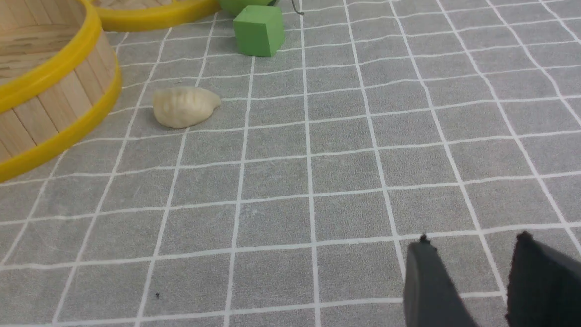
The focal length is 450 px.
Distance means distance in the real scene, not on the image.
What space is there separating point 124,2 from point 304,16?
8.10 inches

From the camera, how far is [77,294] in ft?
0.86

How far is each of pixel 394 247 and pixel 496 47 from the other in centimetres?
23.8

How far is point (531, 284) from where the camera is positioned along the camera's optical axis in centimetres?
9.6

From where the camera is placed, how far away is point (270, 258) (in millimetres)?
264

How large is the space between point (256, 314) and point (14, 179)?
22.8cm

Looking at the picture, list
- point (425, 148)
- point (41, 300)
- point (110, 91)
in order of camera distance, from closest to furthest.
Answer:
point (41, 300), point (425, 148), point (110, 91)

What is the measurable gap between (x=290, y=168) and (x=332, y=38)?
0.600 ft

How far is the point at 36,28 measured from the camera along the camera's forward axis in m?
0.47

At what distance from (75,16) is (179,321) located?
1.105ft

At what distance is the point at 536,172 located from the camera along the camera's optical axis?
11.30 inches

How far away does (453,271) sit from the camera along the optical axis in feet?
0.80

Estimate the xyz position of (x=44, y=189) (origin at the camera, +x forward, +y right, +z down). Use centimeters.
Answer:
(33.2, -18.0, 1.9)

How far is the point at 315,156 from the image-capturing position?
323 millimetres

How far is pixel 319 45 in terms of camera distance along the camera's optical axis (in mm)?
436

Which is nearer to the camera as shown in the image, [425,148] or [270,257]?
[270,257]

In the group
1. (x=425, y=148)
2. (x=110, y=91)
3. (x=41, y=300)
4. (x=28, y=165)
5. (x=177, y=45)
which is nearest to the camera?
(x=41, y=300)

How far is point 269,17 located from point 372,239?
0.792ft

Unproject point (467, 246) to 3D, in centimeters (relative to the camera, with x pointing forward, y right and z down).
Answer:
(25.4, 10.0, 4.7)

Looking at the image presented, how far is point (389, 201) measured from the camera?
0.28m

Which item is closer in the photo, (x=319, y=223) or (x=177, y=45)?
(x=319, y=223)

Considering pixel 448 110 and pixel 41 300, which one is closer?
pixel 41 300

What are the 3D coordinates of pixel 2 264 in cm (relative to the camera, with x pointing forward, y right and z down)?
(28.5, -18.1, 6.3)
